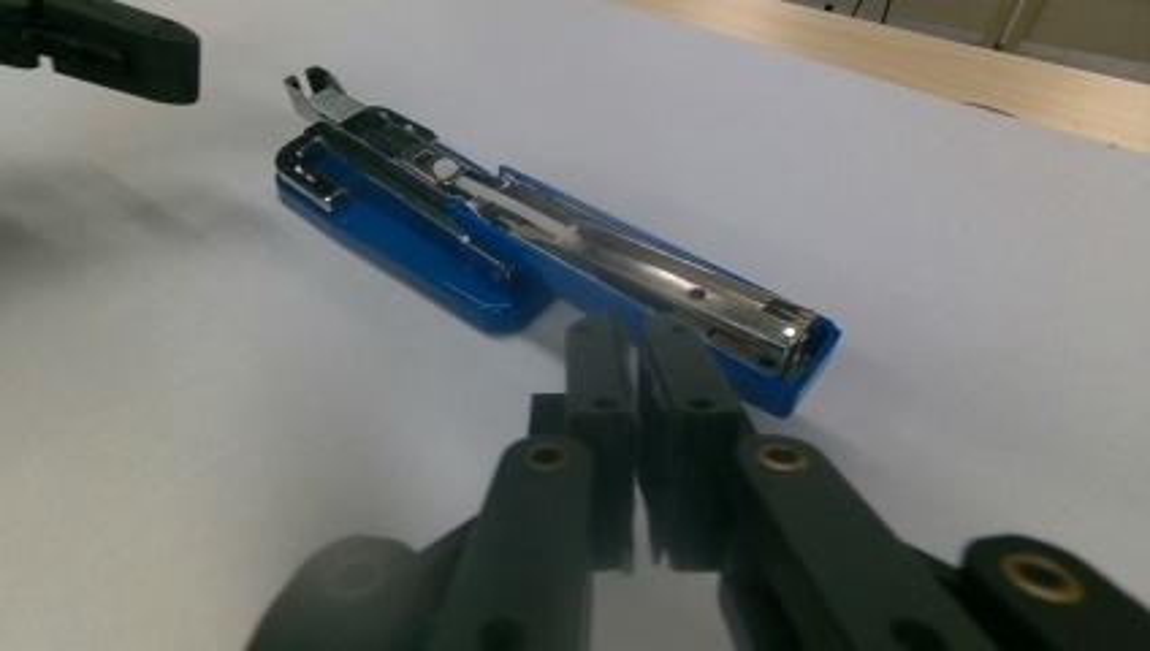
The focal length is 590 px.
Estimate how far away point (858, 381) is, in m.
0.17
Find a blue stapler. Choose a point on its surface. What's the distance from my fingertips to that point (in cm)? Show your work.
Where the fingertips would meet: at (620, 359), depth ≈ 11.2 cm
Blue stapler: at (484, 237), depth ≈ 17.5 cm
Ahead = object depth - fingertip depth = 17.5 - 11.2 = 6.3 cm
Right of the fingertips ≈ -3.6 cm
Down from the fingertips ≈ -3.2 cm
Distance = sqrt(ahead^2 + right^2 + down^2) = sqrt(6.3^2 + (-3.6)^2 + (-3.2)^2) = 7.9 cm
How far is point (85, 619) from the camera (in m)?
0.14
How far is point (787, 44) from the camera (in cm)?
33.6
